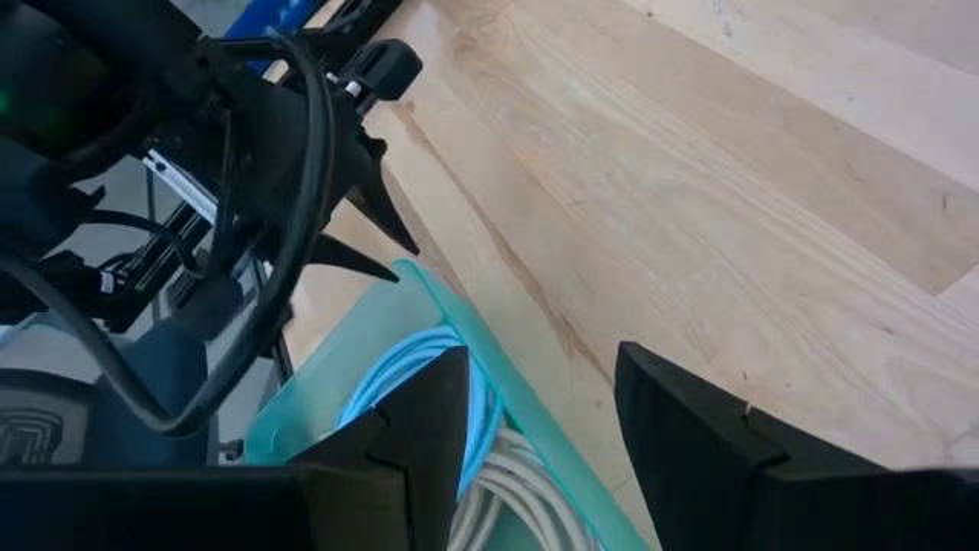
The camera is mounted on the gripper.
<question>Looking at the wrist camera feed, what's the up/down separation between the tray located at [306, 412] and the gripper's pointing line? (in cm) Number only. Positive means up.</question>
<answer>-17.2</answer>
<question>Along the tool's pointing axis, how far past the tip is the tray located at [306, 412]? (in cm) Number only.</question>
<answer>22.0</answer>
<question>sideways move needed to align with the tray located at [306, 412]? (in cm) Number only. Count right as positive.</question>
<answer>-15.2</answer>
